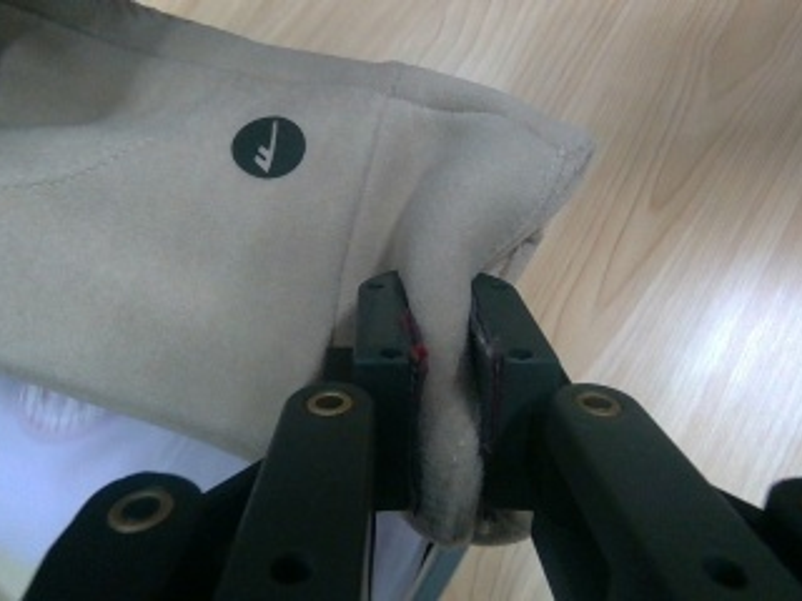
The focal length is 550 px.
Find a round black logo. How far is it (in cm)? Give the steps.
Pixel: (269, 148)
Opposite edges: (231, 146), (304, 146)
Size in pixels = 304 - 231 = 73 px
Actual size ≈ 2.3 cm
Depth = focal length × actual size / size in pixels = 550 × 2.3 / 73 = 17.3 cm
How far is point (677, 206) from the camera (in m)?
0.222
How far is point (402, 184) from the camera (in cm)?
15.4
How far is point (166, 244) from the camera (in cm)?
15.7
